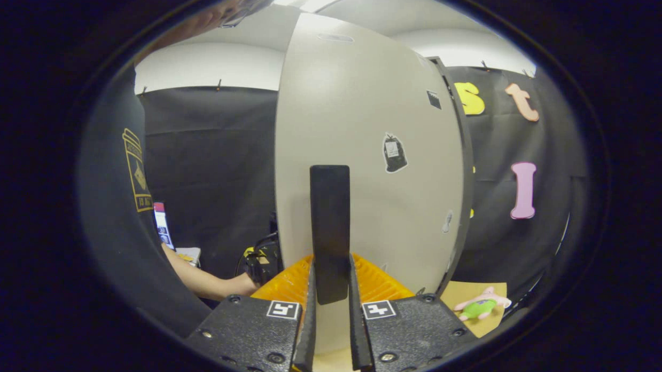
- Looking from the camera, how much further away is the point at (299, 229) than the point at (318, 198)?
- 0.9in
- Looking from the camera, how much further away is the point at (203, 138) than the point at (329, 120)?
- 25.2in
- Looking from the camera, how much further away is the point at (365, 238) than the point at (301, 195)?
- 0.9in
- Estimate the distance between the camera and the point at (279, 163).
- 5.3in
- How far is the point at (329, 120) away from the point at (299, 229)?
- 4.4in
